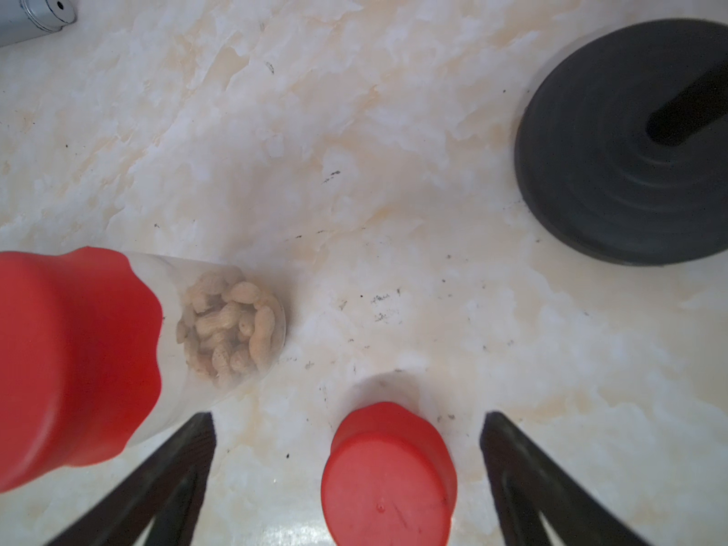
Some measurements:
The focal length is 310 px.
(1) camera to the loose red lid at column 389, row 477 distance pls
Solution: 14.9 centimeters.
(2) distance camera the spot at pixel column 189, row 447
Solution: 8.2 centimeters.
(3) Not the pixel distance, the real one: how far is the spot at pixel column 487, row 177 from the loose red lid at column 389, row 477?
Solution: 15.7 centimeters.
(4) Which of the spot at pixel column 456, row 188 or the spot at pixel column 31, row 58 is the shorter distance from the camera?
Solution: The spot at pixel column 456, row 188.
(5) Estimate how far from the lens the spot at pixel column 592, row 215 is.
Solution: 15.7 centimeters.
